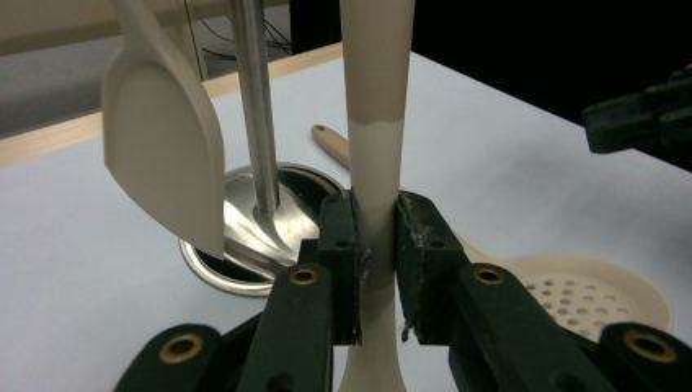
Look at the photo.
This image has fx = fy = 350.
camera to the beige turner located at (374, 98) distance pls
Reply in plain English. In this image, the depth of the beige turner located at (374, 98) is roughly 3.3 in.
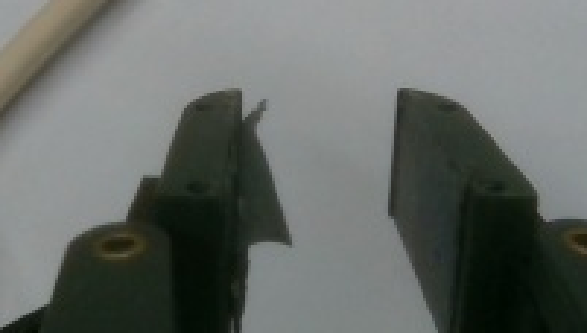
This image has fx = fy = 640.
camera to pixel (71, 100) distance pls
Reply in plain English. In this image, the depth of pixel (71, 100) is roughly 8.2 in.
